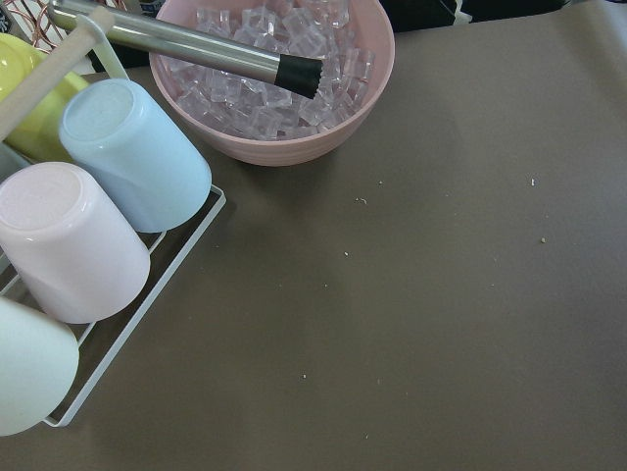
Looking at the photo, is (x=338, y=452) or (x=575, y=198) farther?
(x=575, y=198)

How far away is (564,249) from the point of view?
411mm

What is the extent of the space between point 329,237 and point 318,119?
10.6 cm

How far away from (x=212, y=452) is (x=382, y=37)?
0.360m

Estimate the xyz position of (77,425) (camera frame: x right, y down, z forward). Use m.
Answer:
(-0.183, 0.146, 0.351)

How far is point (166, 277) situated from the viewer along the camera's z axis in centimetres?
38.7

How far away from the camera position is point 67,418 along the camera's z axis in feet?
1.142

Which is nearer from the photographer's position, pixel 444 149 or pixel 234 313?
pixel 234 313

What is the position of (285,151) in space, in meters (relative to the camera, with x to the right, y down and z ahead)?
(-0.021, -0.065, 0.347)

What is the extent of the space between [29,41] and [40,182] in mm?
317

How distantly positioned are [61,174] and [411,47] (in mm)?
379

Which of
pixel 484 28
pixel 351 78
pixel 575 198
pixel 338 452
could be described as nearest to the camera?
pixel 338 452

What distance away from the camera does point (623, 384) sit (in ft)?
1.219

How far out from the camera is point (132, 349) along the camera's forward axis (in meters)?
0.372

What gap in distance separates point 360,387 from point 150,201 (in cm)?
21.5

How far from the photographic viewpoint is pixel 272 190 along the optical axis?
0.425 meters

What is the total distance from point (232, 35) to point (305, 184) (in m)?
0.148

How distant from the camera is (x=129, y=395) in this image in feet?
1.179

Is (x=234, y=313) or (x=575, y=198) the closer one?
(x=234, y=313)

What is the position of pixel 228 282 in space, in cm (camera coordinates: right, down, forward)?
(-7.3, 3.9, 39.4)

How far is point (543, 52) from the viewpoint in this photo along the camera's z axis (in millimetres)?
489

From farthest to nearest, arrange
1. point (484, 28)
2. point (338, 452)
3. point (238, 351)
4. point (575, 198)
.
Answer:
point (484, 28)
point (575, 198)
point (238, 351)
point (338, 452)

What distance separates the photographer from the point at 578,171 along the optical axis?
0.440 metres
